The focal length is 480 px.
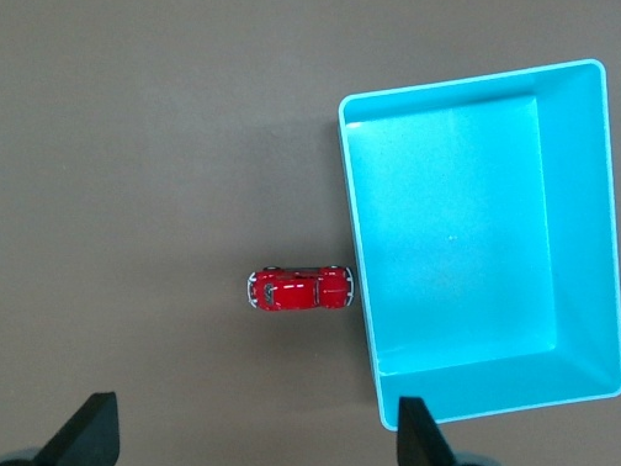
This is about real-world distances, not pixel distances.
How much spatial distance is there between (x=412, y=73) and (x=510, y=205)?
0.604ft

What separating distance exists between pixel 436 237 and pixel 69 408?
1.549ft

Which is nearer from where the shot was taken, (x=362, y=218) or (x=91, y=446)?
(x=91, y=446)

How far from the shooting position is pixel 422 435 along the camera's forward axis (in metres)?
0.123

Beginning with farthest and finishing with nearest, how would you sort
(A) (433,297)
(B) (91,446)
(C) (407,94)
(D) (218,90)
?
(A) (433,297), (D) (218,90), (C) (407,94), (B) (91,446)

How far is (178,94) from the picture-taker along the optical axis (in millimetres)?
515

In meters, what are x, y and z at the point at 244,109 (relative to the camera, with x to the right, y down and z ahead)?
(-0.072, -0.136, 0.521)

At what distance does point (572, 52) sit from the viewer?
52.9 cm

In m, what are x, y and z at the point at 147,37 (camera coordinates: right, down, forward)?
(-0.177, -0.211, 0.508)

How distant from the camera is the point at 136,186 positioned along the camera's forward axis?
52.4 cm

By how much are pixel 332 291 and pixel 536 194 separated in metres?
0.256

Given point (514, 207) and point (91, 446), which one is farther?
point (514, 207)

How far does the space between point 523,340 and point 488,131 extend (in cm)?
24.5

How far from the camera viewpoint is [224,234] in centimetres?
53.4

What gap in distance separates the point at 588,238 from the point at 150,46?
497 millimetres

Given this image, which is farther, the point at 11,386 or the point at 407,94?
the point at 11,386

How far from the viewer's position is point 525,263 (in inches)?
21.67

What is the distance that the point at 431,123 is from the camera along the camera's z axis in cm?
52.8

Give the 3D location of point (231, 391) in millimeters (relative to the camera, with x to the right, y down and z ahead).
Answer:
(-93, 186, 554)

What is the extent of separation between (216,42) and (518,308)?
0.452m

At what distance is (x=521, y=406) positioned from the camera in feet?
1.535

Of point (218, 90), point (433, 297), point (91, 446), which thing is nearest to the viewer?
point (91, 446)

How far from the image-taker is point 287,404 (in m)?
0.559
